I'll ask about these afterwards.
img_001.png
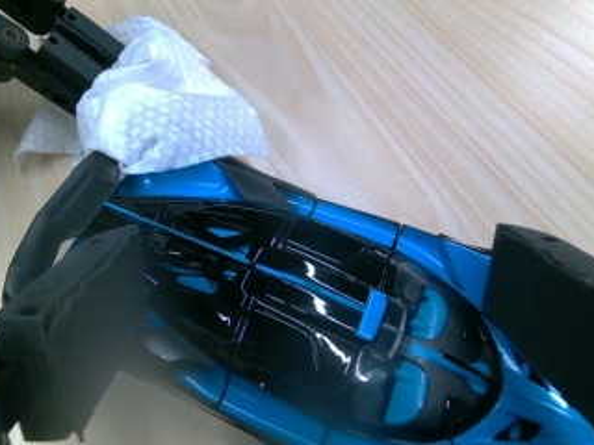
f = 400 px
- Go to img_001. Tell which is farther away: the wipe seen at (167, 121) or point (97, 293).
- the wipe seen at (167, 121)
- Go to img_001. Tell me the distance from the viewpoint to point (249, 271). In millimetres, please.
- approx. 93 mm
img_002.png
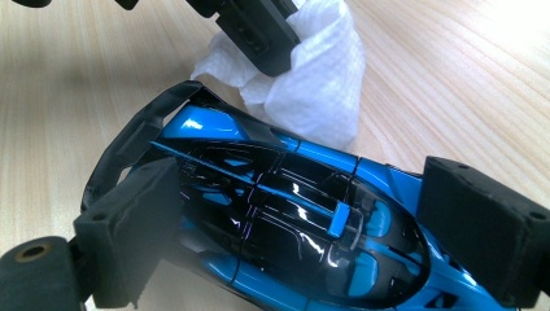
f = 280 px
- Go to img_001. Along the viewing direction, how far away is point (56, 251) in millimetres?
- approx. 101 mm
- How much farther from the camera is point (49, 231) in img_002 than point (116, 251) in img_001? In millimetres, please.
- 55 mm
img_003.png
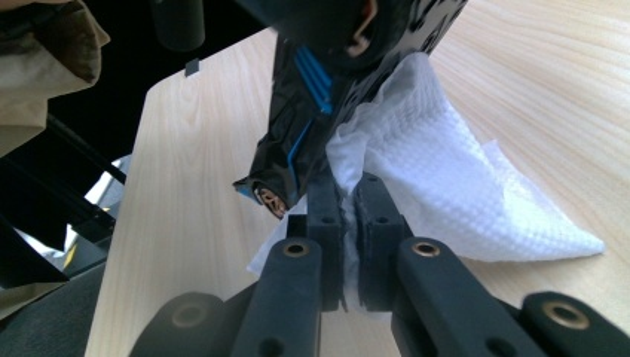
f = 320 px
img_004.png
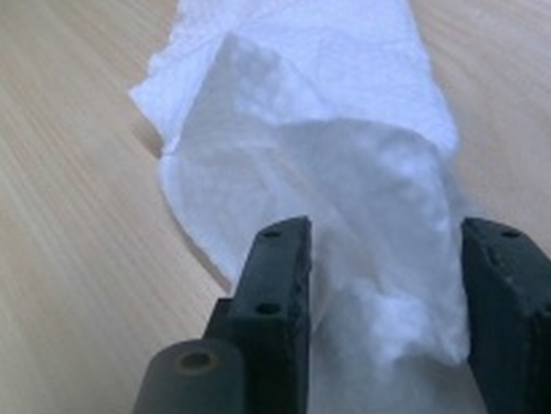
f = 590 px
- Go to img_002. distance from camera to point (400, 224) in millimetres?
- approx. 96 mm
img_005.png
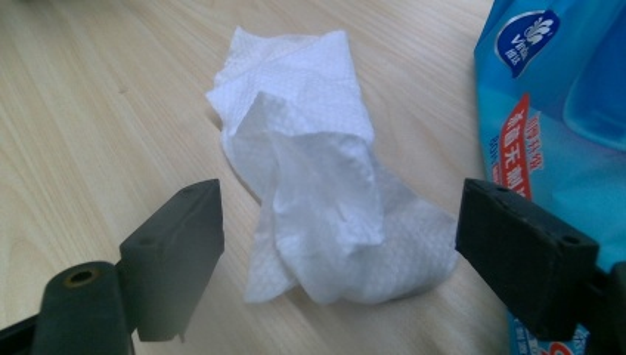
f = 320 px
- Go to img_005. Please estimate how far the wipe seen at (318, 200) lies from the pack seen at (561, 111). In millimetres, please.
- approx. 85 mm
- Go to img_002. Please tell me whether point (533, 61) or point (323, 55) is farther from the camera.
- point (533, 61)
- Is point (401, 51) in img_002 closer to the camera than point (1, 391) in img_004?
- no
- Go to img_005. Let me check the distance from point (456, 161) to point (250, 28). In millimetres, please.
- approx. 162 mm
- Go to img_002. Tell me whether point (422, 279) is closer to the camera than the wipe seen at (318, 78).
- yes
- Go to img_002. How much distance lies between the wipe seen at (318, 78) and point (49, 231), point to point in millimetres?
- approx. 137 mm
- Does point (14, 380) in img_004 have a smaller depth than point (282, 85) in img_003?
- no
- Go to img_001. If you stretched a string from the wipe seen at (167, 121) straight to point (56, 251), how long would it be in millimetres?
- approx. 46 mm
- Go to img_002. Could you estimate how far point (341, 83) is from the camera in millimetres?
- approx. 119 mm
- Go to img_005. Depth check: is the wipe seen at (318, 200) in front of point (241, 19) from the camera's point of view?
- yes
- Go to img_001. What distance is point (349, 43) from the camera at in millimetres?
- approx. 186 mm
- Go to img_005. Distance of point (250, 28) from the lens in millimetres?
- approx. 221 mm
